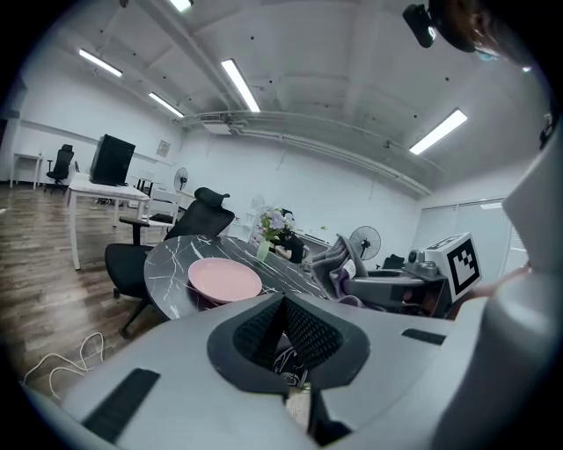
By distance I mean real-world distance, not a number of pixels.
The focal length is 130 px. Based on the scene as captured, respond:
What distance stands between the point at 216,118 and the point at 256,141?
1334mm

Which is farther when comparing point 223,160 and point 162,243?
point 223,160

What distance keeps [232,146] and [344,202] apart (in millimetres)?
3649

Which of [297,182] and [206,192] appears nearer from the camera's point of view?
[206,192]

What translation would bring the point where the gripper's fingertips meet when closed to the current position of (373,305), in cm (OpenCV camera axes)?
(10.7, 4.4, 1.9)

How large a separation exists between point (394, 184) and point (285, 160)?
2938 mm

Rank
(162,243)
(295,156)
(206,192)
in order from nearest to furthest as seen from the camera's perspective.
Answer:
(162,243) → (206,192) → (295,156)

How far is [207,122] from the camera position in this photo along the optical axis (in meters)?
3.111

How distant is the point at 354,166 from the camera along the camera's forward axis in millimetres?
2953

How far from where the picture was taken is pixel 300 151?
3.243 meters

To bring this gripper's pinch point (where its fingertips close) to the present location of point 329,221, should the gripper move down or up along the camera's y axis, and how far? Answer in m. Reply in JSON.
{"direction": "up", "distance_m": 0.163}

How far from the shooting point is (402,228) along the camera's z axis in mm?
2624

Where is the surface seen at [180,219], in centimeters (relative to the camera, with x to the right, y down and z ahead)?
(-87.9, -6.5, 101.8)

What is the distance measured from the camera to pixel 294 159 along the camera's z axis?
10.736ft

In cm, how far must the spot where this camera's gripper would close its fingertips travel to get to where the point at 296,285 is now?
54.6

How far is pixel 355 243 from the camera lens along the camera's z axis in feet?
8.965

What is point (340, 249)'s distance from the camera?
0.573 feet

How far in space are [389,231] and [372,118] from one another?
269.2 centimetres

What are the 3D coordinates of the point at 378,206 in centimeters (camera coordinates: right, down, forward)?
(240.8, -48.0, 279.6)

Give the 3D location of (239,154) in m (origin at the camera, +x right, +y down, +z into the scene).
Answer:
(-1.203, -2.164, 3.590)

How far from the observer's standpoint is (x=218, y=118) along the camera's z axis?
2.897 meters

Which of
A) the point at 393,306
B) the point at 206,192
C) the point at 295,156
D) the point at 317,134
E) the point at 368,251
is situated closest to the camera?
the point at 393,306

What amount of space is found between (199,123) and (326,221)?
5.359m

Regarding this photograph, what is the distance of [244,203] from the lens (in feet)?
11.427

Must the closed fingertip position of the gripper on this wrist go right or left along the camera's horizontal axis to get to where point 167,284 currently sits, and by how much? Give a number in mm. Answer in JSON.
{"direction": "left", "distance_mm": 327}

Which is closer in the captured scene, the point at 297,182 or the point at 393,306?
the point at 393,306

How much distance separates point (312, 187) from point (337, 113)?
195.2cm
